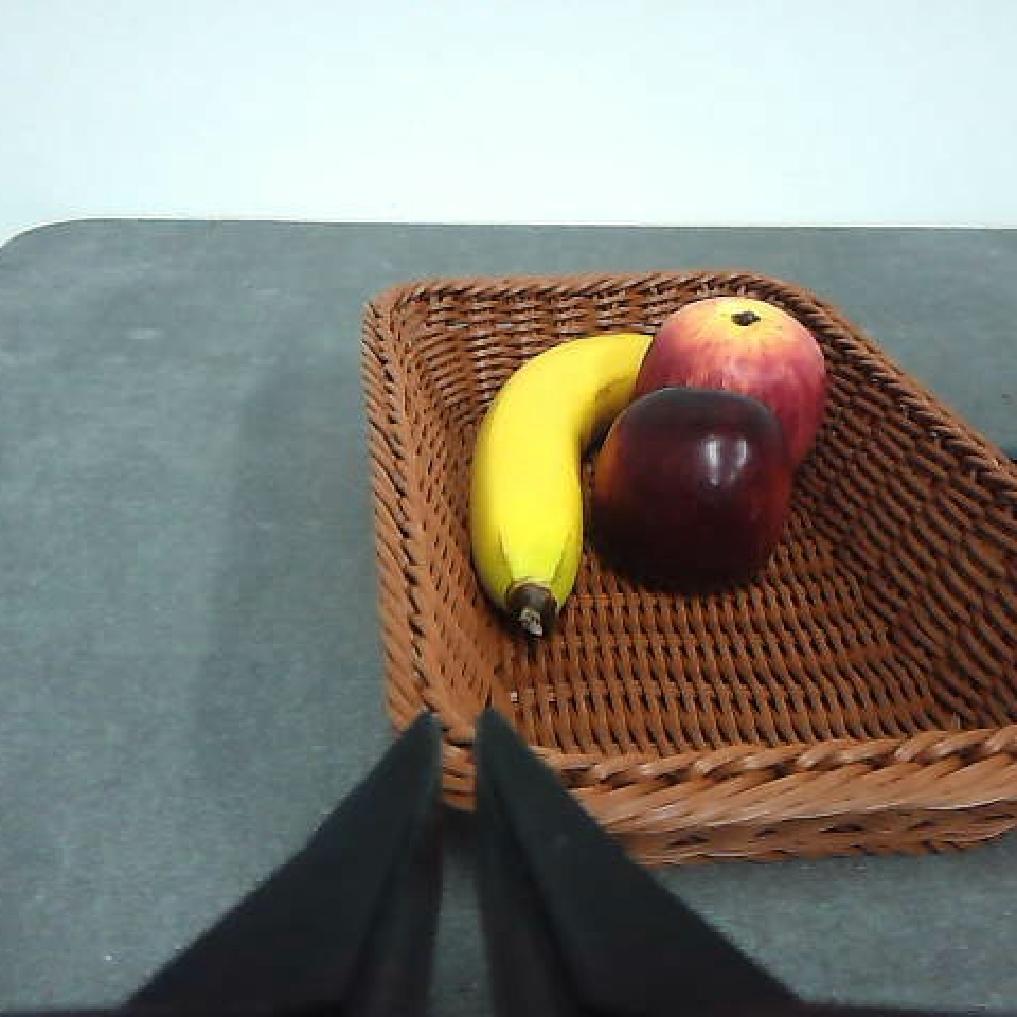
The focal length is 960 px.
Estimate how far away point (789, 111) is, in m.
0.674
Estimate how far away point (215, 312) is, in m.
0.559
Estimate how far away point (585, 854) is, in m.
0.086
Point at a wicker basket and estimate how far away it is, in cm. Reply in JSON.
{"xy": [905, 687], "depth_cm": 28.8}
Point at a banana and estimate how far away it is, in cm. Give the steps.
Position in the image: (566, 393)
Opposite edges: (475, 448), (580, 481)
Span in pixels = sqrt((580 - 475)**2 + (481 - 448)**2) = 110 px
Physical span ~ 3.9 cm
Distance from the camera = focal length * physical span / span in pixels = 960 * 3.9 / 110 = 34.0 cm
